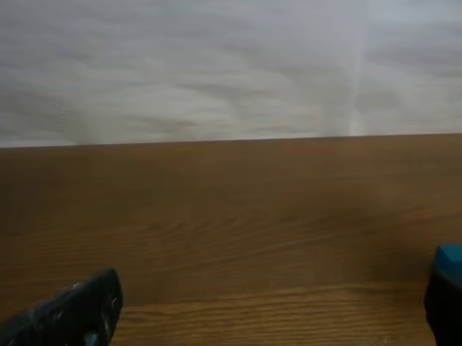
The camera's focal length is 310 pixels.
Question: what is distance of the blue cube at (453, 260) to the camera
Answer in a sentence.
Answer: That's 31.8 cm.

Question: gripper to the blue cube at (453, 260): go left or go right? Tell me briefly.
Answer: Looks like right.

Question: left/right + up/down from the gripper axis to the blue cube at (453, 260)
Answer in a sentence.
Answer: The gripper should go 17.4 cm to the right and 14.8 cm down.

